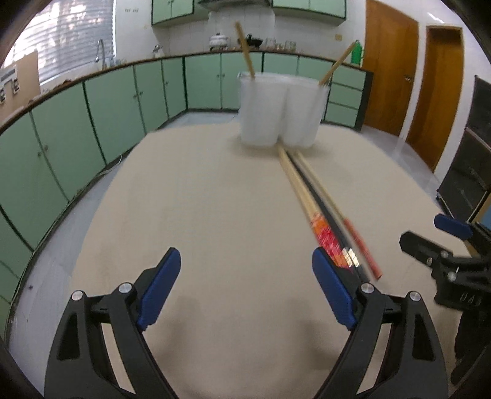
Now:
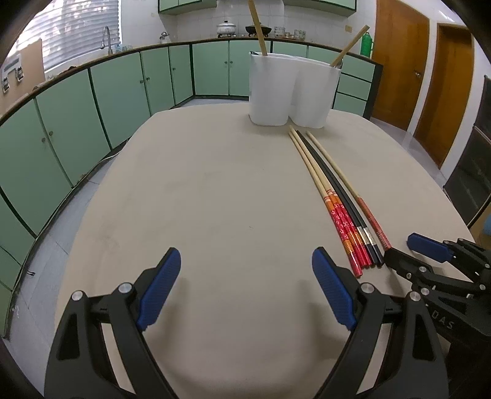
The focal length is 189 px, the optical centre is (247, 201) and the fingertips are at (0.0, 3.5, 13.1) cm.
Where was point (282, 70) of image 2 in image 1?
[269, 93]
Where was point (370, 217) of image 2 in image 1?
[357, 237]
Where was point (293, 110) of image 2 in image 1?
[282, 130]
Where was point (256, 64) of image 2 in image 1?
[244, 88]
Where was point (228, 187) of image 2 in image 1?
[220, 212]
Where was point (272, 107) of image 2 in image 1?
[261, 129]
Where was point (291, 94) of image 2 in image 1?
[280, 116]
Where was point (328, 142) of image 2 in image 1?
[317, 161]
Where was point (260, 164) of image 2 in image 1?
[250, 188]
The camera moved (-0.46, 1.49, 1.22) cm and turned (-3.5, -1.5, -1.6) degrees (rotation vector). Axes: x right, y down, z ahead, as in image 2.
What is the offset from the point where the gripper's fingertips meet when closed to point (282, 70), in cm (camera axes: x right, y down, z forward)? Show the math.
Match in image 1: (269, 93)
Lens distortion: too large to triangulate
Estimated depth ≈ 22.2 cm
Right of the camera ≈ 5.0 cm
Down from the camera ≈ -19.0 cm
Offset = (right, down, depth) − fingertips = (5.0, -19.0, 22.2) − (0.0, 3.5, 13.1) = (5.0, -22.5, 9.1) cm
Between the fingers? no
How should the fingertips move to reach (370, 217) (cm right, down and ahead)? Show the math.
Match in image 1: (357, 237)
Lens distortion: too large to triangulate
Estimated depth ≈ 16.3 cm
Right of the camera ≈ 12.6 cm
Down from the camera ≈ 1.7 cm
Offset = (right, down, depth) − fingertips = (12.6, 1.7, 16.3) − (0.0, 3.5, 13.1) = (12.6, -1.8, 3.2) cm
Between the fingers? no
